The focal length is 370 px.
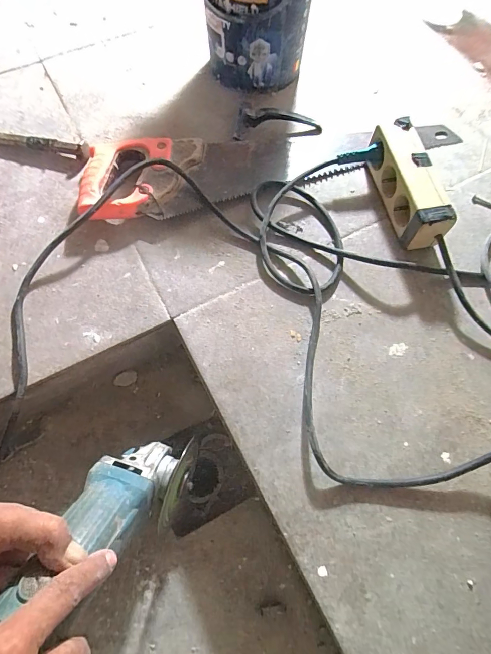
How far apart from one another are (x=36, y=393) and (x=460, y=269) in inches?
20.00

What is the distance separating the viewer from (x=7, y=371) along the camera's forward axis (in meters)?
0.390

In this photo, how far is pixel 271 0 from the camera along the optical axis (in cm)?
44.5

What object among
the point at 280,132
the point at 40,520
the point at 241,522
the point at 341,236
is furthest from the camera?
the point at 280,132

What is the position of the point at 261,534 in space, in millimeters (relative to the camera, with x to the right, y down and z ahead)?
(18, 232, 415)

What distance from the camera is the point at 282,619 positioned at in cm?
38.2

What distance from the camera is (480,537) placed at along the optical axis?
331mm

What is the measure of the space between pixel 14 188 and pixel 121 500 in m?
0.415

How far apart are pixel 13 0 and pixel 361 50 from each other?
2.054 ft

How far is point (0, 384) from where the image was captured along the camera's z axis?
383 mm

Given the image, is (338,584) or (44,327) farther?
(44,327)

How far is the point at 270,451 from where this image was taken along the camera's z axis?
1.182 feet

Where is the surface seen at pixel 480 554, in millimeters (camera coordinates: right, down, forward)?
(206, 201, 326)

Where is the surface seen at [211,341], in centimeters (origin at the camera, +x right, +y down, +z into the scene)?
(-3.7, 1.6, 40.3)

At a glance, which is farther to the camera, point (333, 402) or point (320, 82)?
point (320, 82)

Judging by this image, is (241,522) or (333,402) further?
(241,522)

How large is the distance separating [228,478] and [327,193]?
1.257ft

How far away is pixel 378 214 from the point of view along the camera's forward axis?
0.470 meters

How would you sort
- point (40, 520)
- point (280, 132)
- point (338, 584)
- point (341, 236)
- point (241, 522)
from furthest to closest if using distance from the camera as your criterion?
point (280, 132) → point (341, 236) → point (241, 522) → point (338, 584) → point (40, 520)

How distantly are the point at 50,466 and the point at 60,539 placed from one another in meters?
0.202

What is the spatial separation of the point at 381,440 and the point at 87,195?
42.8 centimetres

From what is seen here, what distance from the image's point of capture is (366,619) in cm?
30.8

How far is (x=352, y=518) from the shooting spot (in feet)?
1.110
